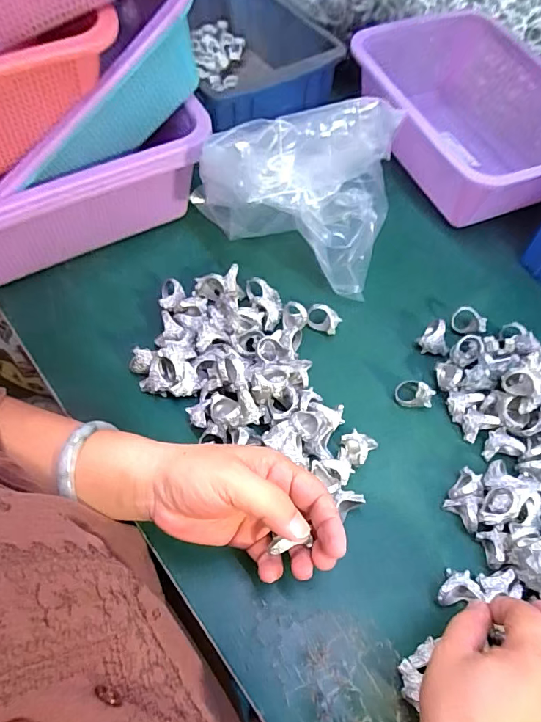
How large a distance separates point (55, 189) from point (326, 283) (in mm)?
245

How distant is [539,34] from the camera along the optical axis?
0.759 meters

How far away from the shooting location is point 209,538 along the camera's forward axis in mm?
262

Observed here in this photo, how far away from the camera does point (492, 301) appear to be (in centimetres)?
49.4

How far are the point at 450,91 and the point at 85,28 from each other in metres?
0.492

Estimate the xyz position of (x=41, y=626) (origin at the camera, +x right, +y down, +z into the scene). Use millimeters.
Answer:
(-91, 106, 150)

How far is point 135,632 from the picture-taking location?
0.189 metres

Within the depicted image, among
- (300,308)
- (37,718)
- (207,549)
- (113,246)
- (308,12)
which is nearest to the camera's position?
(37,718)

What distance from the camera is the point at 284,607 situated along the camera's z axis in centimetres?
28.3

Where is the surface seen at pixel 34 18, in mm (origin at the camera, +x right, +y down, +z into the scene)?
(-150, -200, 352)

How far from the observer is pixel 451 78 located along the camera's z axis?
0.679 meters

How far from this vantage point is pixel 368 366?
42.7 centimetres

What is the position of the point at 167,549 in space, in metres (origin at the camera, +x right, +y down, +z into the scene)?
(-0.079, 0.149, 0.307)

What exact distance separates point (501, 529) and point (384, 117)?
1.206ft

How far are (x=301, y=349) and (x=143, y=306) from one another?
0.158 metres

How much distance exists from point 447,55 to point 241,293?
0.433 m

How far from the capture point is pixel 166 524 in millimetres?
250

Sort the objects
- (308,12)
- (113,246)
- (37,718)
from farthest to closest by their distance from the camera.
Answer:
(308,12), (113,246), (37,718)

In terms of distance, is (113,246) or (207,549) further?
(113,246)

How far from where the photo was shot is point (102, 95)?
1.311ft

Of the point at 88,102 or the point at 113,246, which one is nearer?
the point at 88,102

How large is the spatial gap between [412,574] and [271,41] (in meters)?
0.682

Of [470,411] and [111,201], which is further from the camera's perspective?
[111,201]
